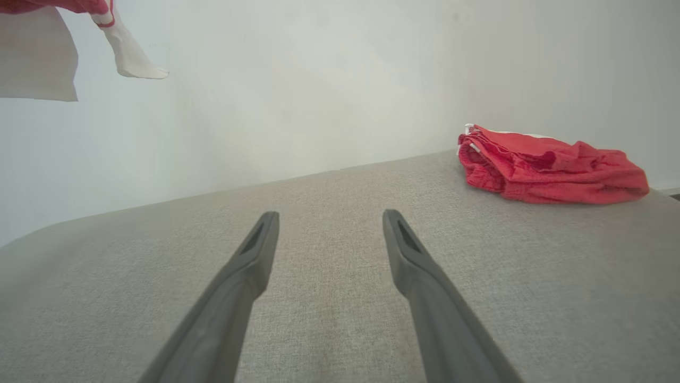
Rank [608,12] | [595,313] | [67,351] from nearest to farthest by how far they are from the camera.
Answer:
[595,313], [67,351], [608,12]

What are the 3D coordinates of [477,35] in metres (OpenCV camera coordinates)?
(0.270, -0.344, 0.501)

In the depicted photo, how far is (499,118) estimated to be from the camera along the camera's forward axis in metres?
0.573

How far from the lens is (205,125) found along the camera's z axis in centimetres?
57.4

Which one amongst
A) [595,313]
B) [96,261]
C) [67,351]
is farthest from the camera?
[96,261]

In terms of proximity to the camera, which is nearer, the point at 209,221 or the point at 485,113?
the point at 209,221

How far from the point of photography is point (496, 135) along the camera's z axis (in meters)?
0.329

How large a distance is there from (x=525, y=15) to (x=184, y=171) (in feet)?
2.633

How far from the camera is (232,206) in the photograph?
386mm

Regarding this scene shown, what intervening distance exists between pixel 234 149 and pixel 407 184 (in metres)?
0.434

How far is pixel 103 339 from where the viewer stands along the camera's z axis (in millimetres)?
213

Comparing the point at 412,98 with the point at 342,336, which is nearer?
the point at 342,336

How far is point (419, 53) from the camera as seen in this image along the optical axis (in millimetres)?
515

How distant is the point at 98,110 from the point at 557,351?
32.99 inches

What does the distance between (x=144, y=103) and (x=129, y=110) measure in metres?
0.040

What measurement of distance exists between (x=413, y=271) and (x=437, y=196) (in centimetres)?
25.0

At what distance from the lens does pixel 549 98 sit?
552 millimetres

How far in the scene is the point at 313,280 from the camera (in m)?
0.228

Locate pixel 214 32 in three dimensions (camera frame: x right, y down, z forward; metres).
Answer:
(-0.243, -0.344, 0.492)

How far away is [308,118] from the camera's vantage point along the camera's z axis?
571 millimetres

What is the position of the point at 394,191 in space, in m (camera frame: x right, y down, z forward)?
(0.070, -0.025, 0.337)

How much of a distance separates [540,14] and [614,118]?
12.11 inches
